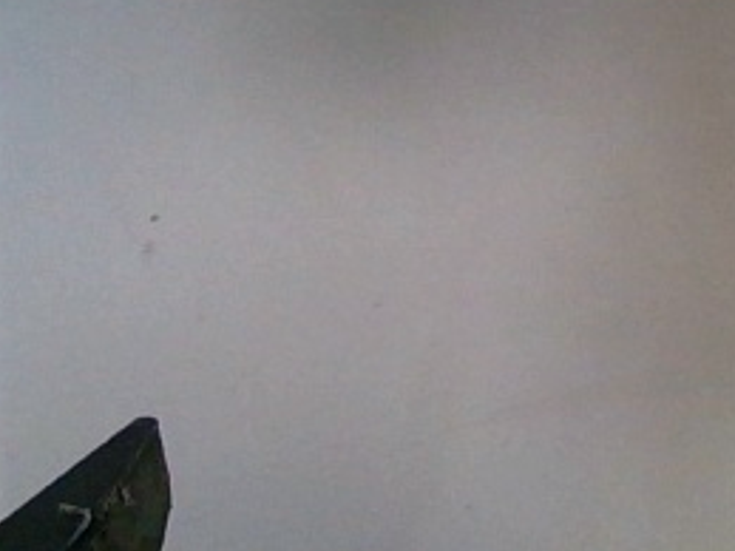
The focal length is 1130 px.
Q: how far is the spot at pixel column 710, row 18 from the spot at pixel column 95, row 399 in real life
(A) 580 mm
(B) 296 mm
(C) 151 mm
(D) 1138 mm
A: C
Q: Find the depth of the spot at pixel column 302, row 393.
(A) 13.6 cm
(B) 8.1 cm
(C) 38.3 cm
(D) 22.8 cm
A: D
